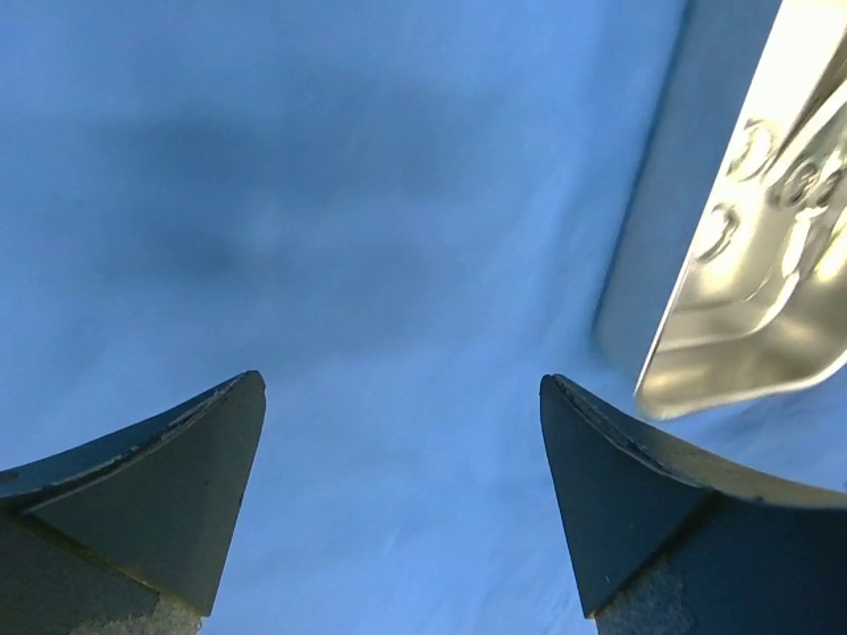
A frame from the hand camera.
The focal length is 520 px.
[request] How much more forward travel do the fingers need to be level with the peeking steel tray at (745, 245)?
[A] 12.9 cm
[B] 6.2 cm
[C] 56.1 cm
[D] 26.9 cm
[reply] A
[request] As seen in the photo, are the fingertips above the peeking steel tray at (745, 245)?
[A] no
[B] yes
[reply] A
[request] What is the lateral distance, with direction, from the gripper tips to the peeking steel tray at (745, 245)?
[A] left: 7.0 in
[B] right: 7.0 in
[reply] B
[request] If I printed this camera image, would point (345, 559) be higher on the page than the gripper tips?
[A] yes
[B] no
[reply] B
